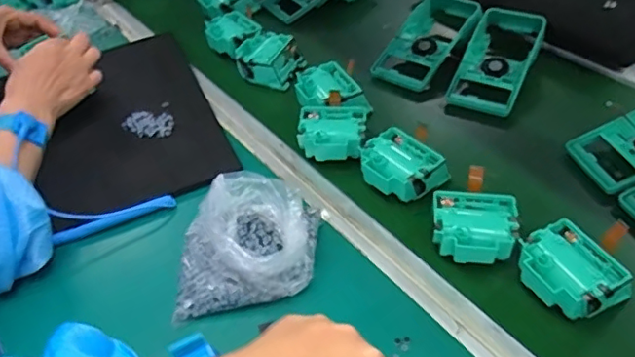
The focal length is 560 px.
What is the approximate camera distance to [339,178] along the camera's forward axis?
0.611m

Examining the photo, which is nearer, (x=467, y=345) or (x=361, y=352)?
(x=361, y=352)

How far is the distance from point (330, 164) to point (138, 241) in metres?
0.218

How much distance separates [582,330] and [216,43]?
1.959 feet

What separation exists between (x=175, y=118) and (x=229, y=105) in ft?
0.225

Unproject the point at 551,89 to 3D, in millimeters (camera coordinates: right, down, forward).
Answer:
(299, -114, 714)

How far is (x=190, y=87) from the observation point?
2.452 feet

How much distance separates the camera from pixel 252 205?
0.544 m

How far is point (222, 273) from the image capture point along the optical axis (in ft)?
1.624

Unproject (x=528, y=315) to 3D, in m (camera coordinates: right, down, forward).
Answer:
(0.183, 0.118, 0.484)

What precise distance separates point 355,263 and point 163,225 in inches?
8.16

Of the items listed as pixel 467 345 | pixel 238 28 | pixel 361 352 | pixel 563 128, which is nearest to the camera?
pixel 361 352

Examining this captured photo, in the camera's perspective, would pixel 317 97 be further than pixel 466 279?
Yes

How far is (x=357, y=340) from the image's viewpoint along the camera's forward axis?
34.3cm

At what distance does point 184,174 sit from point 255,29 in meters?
0.258

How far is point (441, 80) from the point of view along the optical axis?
72.8cm

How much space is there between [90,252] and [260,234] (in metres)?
0.174

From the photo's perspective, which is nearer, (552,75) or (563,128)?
(563,128)

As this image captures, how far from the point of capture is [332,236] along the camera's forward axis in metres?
0.546

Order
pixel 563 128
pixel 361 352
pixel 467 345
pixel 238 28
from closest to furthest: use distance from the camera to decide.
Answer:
pixel 361 352 < pixel 467 345 < pixel 563 128 < pixel 238 28

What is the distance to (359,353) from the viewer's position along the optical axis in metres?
0.336

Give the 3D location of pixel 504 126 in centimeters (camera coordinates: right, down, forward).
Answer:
(22.5, -6.3, 67.5)

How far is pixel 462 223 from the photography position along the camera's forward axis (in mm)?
507
